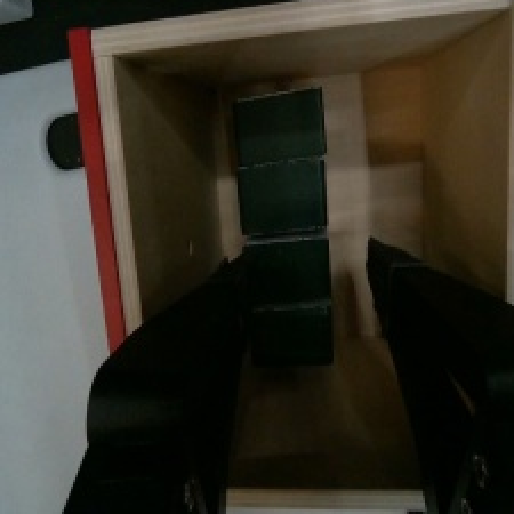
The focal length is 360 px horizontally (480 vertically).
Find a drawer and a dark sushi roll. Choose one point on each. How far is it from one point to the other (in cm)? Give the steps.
Drawer: pixel (138, 67), depth ≈ 11.3 cm
Dark sushi roll: pixel (286, 181), depth ≈ 13.3 cm
Offset in the image plane ≈ 5.3 cm
Depth offset = 13.3 − 11.3 = 2.0 cm
Total distance = √(offset in the image plane² + depth offset²) = √(5.3² + 2.0²) = 5.7 cm
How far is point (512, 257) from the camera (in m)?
0.097
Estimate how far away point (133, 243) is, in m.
0.107
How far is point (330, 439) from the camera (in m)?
0.128
